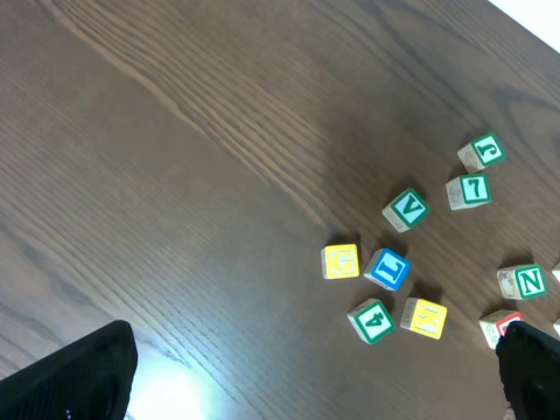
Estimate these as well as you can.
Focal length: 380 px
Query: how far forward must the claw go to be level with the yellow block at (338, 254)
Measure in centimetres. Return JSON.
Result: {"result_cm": 22.8}
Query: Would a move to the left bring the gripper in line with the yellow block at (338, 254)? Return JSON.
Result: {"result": false}
